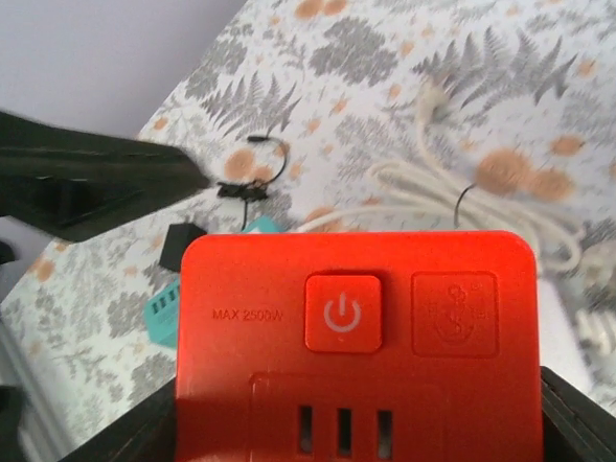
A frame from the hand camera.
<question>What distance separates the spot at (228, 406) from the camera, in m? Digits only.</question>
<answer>0.07</answer>
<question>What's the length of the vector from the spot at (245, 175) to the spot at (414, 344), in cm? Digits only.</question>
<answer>46</answer>
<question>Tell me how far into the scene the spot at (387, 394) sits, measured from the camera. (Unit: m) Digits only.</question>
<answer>0.07</answer>
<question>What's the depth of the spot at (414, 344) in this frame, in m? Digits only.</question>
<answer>0.07</answer>
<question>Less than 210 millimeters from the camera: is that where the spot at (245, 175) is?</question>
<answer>no</answer>
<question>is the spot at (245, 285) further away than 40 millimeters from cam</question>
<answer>yes</answer>
